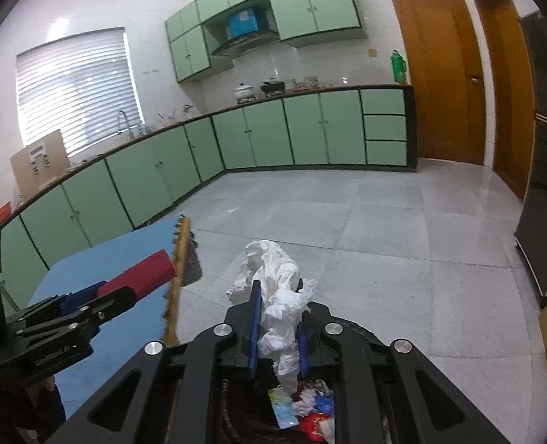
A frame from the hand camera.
Which one's nearer, point (204, 155) or point (100, 239)?
Point (100, 239).

Which one's nearer, point (243, 220) or point (249, 385)?
Point (249, 385).

Which one's nearer, point (174, 273) or point (179, 231)?
Point (174, 273).

